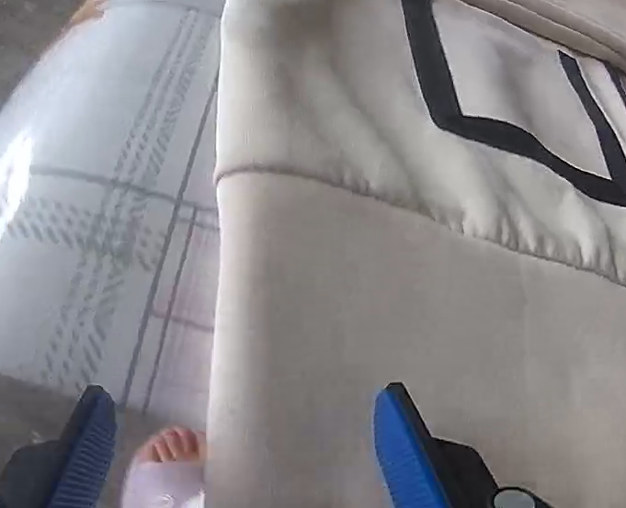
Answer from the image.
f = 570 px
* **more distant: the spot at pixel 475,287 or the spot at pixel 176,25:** The spot at pixel 176,25.
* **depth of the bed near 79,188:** 14.5 cm.
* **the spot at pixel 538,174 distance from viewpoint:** 20.9 cm.
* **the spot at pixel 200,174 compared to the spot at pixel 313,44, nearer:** The spot at pixel 200,174.
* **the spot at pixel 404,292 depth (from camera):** 16.1 cm.
